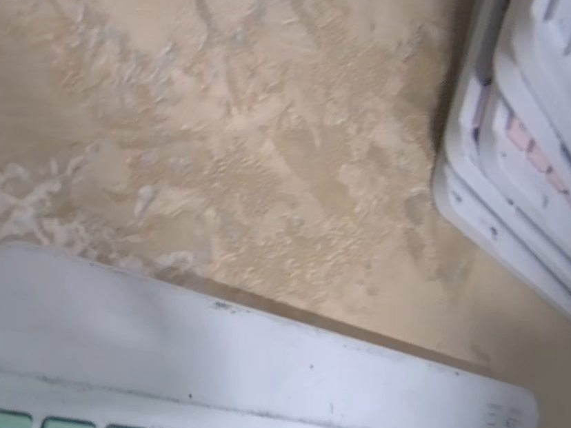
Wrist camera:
(1) How far from the camera would you say pixel column 192, row 311 is in centimeters? Reply in plain English.
Solution: I'd say 11.9 cm.
(2) How far from the camera would you say pixel column 309, row 170 is in centimeters? Reply in plain English.
Solution: I'd say 15.8 cm.
(3) How far from the camera would you say pixel column 414, row 230 is in centimeters? Reply in plain English.
Solution: I'd say 19.3 cm.
(4) How far from the camera would you say pixel column 339, row 404 is in centimeters? Reply in plain English.
Solution: I'd say 15.5 cm.
(5) How far from the camera would you say pixel column 289, row 18 is in centimeters? Reply in plain English.
Solution: I'd say 15.4 cm.
(6) How far from the camera would you say pixel column 293, row 410 is in centimeters? Reply in plain English.
Solution: I'd say 14.2 cm.
(7) Please report the distance between the lens and pixel column 43, row 85. (Unit: centimeters) Reply in plain English.
Solution: Approximately 9.6 cm.
